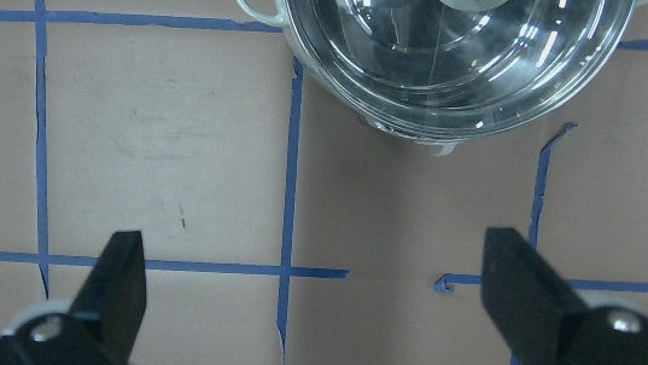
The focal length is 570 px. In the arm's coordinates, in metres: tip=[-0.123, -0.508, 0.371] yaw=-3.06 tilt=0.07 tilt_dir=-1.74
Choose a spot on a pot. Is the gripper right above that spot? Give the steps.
Pot: at (359, 78)
Where the gripper would land: (287, 94)
Gap right in the image ≈ 0.050 m
Gap up in the image ≈ 0.023 m
Image right, in the arm's axes = (cos(yaw), sin(yaw)) = (cos(-3.06), sin(-3.06)) = (-0.997, -0.082)
Image up, in the arm's axes = (-sin(yaw), cos(yaw)) = (0.082, -0.997)
Move = gap right × image right + gap up × image up = 0.050 × (-0.997, -0.082) + 0.023 × (0.082, -0.997) = (-0.048, -0.027) m
Target = tip + move = (-0.123, -0.508) + (-0.048, -0.027) = (-0.171, -0.535) m
Length of the move = √((-0.048)² + (-0.027)²) = 0.055 m
Lined up (within 0.02 m)? 0.055 ≥ 0.02, so no
